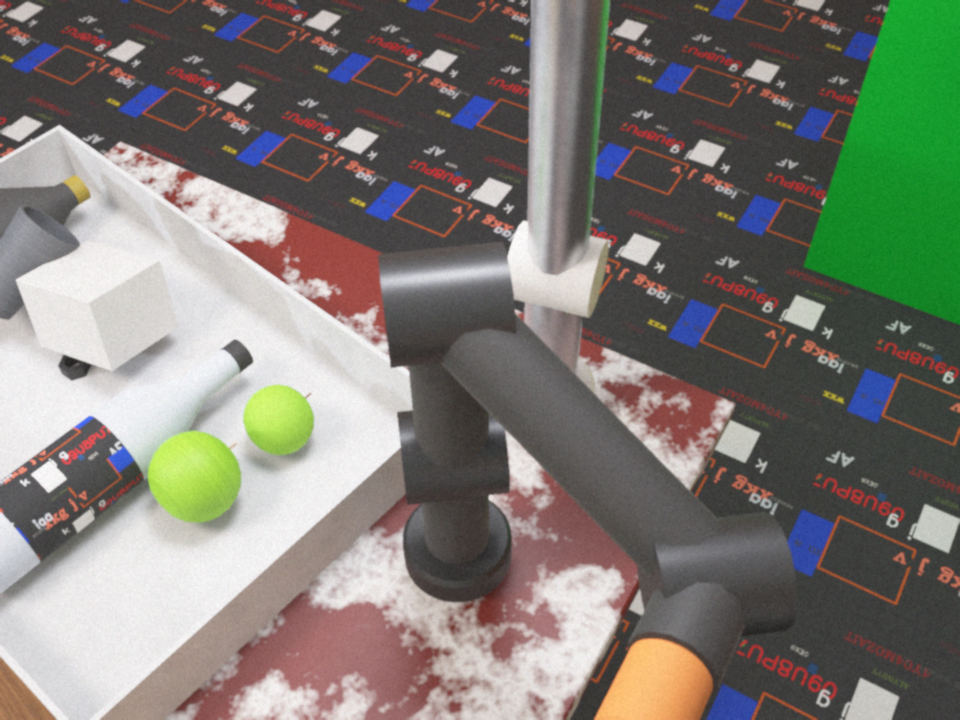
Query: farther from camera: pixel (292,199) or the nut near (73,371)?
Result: pixel (292,199)
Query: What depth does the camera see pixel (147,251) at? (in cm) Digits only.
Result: 116.7
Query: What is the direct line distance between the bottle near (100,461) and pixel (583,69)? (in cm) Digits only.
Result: 53.0
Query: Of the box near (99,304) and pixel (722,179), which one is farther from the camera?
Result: pixel (722,179)
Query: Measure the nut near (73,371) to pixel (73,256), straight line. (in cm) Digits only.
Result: 11.4
